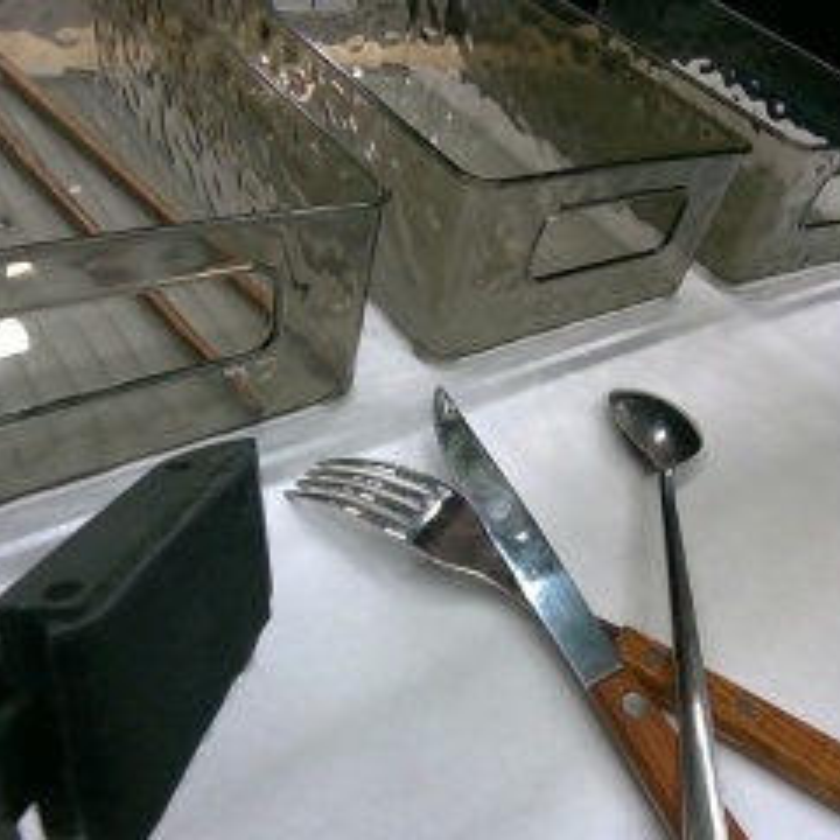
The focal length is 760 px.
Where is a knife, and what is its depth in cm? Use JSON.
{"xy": [635, 719], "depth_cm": 18.8}
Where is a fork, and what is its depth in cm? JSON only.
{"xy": [383, 495], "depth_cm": 21.6}
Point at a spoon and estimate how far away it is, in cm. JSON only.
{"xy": [659, 432], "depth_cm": 28.3}
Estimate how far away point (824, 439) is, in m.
0.315
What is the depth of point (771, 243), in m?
0.375
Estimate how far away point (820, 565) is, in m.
0.262
